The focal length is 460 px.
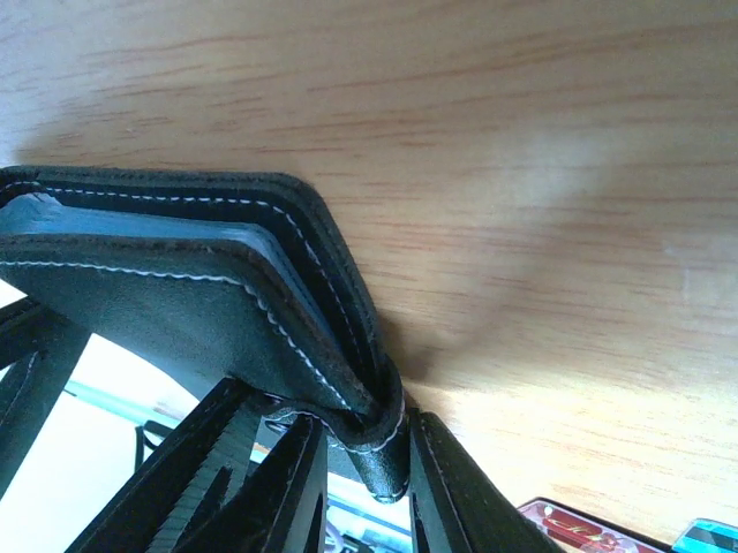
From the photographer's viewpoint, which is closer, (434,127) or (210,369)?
(434,127)

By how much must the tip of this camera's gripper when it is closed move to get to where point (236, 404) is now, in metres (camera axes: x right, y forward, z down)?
(-0.027, -0.003, -0.007)

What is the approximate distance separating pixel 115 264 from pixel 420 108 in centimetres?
5.0

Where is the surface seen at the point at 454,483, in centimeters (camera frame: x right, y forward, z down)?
(1.3, 6.3, 3.0)

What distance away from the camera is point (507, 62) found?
3.5 cm

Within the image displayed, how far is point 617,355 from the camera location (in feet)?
0.20

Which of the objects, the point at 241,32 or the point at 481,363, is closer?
the point at 241,32

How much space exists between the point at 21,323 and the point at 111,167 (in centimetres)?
6.3

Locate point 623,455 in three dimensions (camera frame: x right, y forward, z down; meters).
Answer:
(0.051, 0.090, 0.036)

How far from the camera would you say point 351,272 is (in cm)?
6.6

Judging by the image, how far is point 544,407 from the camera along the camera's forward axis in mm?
85

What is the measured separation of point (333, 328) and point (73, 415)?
0.69m

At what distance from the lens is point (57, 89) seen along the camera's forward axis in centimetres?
6.0

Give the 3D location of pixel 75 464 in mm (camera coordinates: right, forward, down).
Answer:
(-399, 616, 264)

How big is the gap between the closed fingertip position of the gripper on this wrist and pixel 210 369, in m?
0.04

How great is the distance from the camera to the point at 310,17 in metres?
0.04

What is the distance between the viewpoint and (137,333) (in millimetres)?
97

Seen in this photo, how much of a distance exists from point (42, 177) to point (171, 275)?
0.122 feet

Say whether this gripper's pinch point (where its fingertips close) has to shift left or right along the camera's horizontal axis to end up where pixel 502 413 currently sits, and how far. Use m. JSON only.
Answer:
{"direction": "right", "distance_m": 0.028}

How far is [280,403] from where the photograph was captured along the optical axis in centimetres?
9.8

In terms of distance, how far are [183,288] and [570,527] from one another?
15.3 centimetres

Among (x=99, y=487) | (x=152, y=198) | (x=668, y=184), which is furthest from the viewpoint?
(x=99, y=487)

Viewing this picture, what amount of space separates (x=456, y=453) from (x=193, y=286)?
0.157ft

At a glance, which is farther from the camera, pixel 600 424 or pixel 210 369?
pixel 210 369

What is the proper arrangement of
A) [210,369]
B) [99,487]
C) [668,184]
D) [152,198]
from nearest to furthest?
[668,184] < [152,198] < [210,369] < [99,487]

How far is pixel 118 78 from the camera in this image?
5.4 centimetres

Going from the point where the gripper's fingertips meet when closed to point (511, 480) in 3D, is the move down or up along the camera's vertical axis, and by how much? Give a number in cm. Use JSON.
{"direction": "down", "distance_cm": 3.0}
